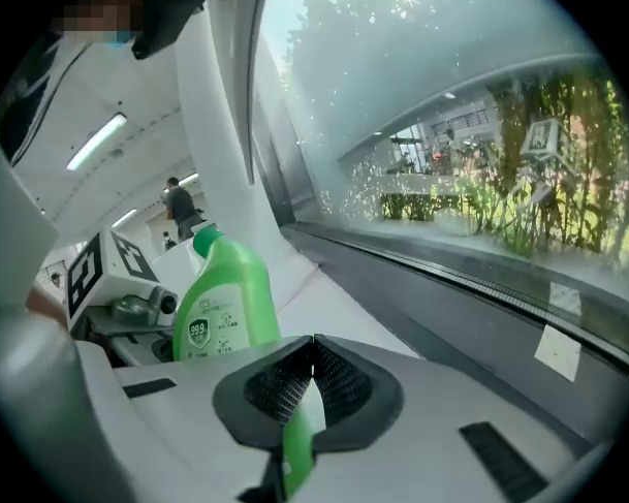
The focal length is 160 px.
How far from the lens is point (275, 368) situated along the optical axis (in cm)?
6.4

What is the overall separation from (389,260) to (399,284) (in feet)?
0.217

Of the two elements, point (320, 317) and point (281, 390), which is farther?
point (320, 317)

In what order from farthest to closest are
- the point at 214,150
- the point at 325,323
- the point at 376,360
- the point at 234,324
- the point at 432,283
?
the point at 214,150
the point at 325,323
the point at 432,283
the point at 234,324
the point at 376,360

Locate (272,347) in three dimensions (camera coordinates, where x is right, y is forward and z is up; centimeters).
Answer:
(-2.5, 8.0, -5.6)

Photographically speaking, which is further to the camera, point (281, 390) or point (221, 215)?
point (221, 215)

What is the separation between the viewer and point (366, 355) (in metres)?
0.070

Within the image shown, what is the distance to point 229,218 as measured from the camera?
54.6 centimetres

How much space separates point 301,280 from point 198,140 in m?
0.630

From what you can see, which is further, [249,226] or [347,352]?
[249,226]

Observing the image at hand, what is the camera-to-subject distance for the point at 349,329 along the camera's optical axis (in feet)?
0.734

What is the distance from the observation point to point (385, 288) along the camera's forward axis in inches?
8.09

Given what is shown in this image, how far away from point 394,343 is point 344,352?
5.88 inches

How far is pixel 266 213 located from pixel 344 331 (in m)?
0.514

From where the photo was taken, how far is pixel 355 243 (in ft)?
1.230

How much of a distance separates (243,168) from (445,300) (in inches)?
26.27

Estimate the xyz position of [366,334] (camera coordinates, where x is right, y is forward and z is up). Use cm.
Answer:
(7.6, 20.6, -12.0)

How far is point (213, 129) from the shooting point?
433mm

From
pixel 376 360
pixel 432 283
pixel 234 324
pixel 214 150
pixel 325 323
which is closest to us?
pixel 376 360

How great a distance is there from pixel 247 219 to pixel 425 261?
22.68 inches

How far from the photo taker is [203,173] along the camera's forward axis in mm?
472

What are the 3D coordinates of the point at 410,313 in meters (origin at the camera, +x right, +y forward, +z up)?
(0.110, 0.155, -0.070)

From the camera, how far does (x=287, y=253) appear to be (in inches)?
25.75
